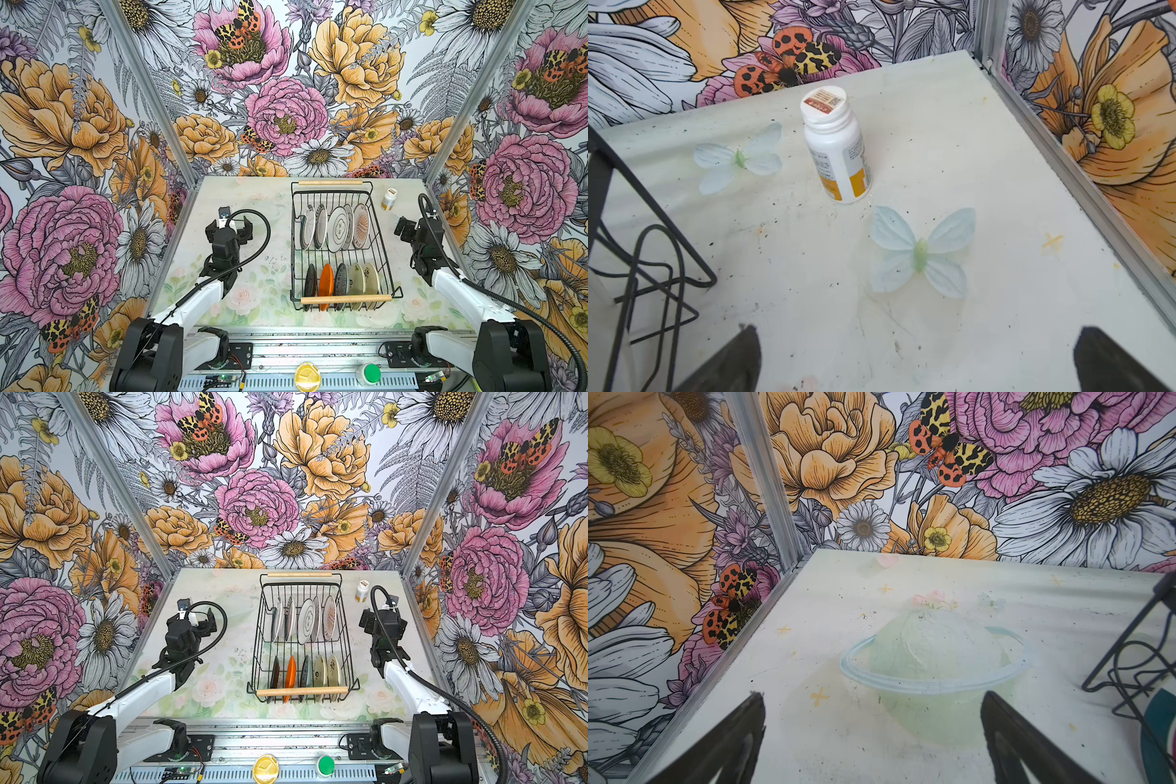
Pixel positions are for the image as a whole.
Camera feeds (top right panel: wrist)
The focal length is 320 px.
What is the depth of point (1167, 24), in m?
0.266
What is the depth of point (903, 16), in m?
0.465
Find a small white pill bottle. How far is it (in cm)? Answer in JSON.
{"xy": [837, 152], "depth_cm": 27.7}
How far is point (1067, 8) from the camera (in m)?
0.366
